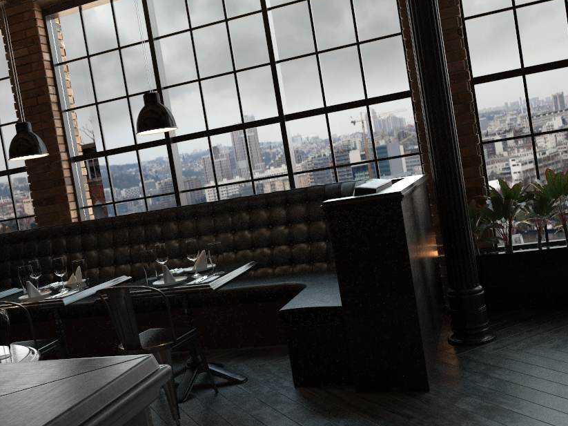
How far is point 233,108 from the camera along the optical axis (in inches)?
236

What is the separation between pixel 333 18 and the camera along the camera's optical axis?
18.5 ft

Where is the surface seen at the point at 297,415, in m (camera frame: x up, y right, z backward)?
(-1.14, 0.08, -3.46)

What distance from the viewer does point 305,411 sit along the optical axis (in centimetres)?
351

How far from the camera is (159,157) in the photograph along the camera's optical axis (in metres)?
6.30

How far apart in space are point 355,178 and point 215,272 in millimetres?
2091

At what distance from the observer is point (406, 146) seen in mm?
5559

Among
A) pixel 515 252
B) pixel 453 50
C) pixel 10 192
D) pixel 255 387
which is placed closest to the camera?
pixel 255 387

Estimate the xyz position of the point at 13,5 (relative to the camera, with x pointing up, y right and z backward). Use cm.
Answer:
(222, -289, -639)

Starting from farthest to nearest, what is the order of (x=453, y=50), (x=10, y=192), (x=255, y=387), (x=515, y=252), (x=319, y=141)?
1. (x=10, y=192)
2. (x=319, y=141)
3. (x=453, y=50)
4. (x=515, y=252)
5. (x=255, y=387)

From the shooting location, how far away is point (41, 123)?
644 cm

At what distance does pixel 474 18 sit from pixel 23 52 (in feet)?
15.0

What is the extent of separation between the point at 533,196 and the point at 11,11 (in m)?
5.53

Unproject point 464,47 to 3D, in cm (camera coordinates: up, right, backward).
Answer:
(138, 150, -516)

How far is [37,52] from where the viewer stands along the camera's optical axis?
637 cm

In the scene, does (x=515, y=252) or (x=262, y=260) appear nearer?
(x=515, y=252)

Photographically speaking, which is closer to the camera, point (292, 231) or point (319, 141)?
point (292, 231)

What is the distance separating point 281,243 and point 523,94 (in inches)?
94.3

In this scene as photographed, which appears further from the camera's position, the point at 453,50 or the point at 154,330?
the point at 453,50

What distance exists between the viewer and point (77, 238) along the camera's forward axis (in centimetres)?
602

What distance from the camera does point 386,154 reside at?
562cm

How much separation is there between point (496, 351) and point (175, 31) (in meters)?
4.21

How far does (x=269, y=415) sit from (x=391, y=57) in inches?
134
